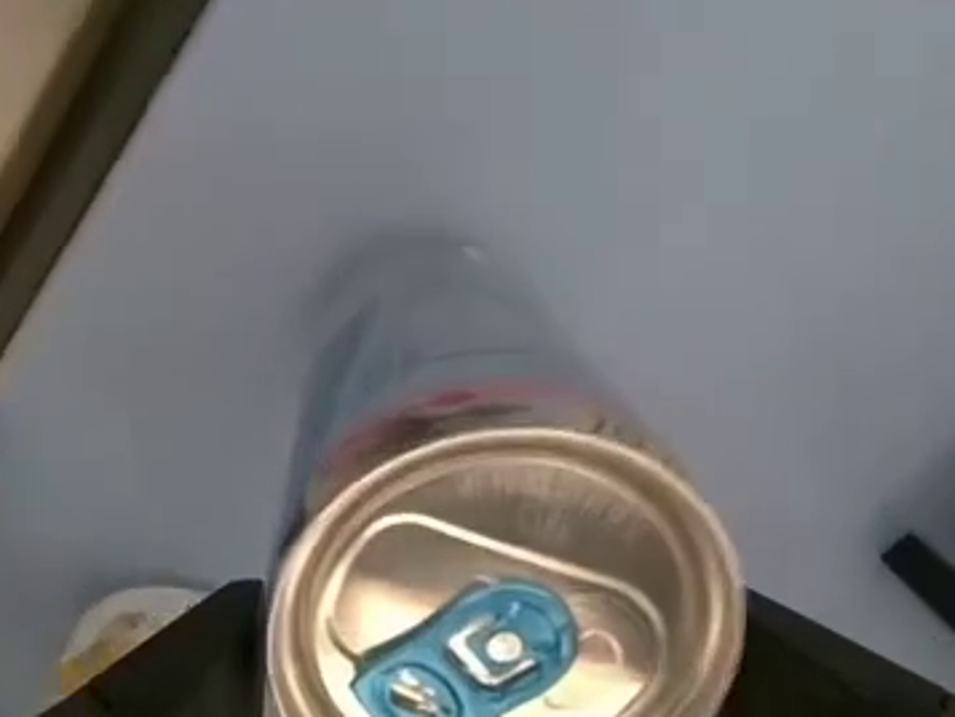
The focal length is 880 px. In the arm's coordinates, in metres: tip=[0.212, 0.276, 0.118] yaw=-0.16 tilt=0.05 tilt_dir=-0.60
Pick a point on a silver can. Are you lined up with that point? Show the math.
Silver can: at (501, 632)
Going straight down, the gripper lands at: (500, 624)
Error right in the image: about -0.003 m
Error up in the image: about 0.011 m
Image right, in the arm's axes = (cos(yaw), sin(yaw)) = (cos(-0.16), sin(-0.16)) = (0.987, -0.159)
Image up, in the arm's axes = (-sin(yaw), cos(yaw)) = (0.159, 0.987)
Move = error right * image right + error up * image up = -0.003 * (0.987, -0.159) + 0.011 * (0.159, 0.987) = (-0.001, 0.011) m
Goal = tip + move = (0.212, 0.276) + (-0.001, 0.011) = (0.211, 0.287) m
Length of the move = sqrt((-0.001)^2 + 0.011^2) = 0.011 m
Lined up (within 0.02 m)? 0.011 < 0.02, so yes
